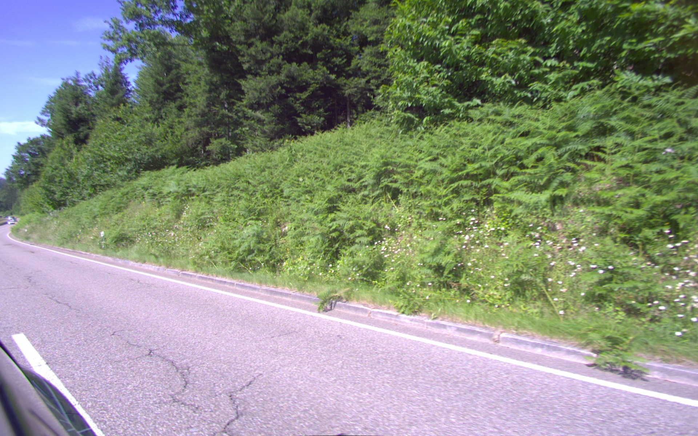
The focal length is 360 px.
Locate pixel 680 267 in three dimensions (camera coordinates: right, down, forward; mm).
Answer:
(4098, 596, 4419)

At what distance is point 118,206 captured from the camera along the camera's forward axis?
21.7 meters

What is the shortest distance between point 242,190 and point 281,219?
3.00m

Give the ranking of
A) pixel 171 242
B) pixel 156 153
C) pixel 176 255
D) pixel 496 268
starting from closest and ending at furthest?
pixel 496 268, pixel 176 255, pixel 171 242, pixel 156 153

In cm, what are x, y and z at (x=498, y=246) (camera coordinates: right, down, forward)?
(251, 47, 588)

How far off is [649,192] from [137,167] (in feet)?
89.3

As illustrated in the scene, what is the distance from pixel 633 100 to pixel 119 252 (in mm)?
16555

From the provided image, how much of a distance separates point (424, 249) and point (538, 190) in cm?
216

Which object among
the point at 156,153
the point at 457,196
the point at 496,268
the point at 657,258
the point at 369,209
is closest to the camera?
the point at 657,258

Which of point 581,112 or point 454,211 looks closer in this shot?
point 454,211

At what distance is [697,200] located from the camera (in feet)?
13.9

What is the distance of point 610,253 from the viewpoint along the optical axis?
4.57 m

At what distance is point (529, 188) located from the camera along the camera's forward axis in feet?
21.3

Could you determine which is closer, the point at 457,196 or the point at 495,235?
the point at 495,235

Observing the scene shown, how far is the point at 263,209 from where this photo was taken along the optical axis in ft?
37.6

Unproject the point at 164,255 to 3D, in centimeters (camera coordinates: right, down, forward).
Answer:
(-598, 125, 1209)

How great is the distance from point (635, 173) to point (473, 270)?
2.59 meters

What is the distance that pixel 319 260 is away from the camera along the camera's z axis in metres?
8.05

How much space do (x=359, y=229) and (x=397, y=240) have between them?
83 centimetres

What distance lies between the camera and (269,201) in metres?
12.3

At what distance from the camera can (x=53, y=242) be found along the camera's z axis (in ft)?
78.5

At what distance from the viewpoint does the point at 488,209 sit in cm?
670

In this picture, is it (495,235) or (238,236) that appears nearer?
(495,235)
